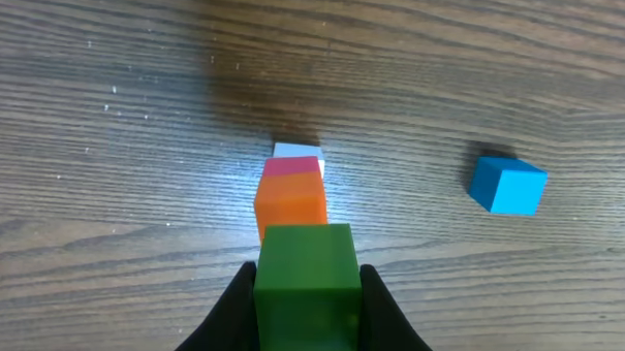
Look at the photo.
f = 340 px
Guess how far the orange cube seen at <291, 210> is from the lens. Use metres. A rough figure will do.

0.12m

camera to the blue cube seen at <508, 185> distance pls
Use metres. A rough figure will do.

0.18m

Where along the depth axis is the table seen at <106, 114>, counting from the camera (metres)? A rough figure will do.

0.18m

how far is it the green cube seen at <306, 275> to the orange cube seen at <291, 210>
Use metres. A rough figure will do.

0.04m

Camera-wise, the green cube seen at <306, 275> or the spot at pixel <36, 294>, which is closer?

the green cube seen at <306, 275>

